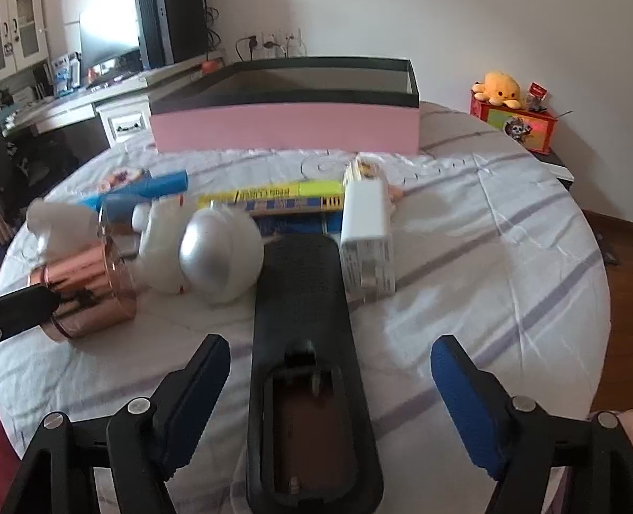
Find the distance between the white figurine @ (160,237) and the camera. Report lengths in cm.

14.2 centimetres

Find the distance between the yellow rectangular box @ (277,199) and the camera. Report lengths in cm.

20.0 centimetres

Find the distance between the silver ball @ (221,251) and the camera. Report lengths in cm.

14.0 centimetres

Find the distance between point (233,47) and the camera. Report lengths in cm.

121.1 centimetres

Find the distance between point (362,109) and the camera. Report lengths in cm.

25.5 centimetres

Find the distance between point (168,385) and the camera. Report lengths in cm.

7.7 centimetres

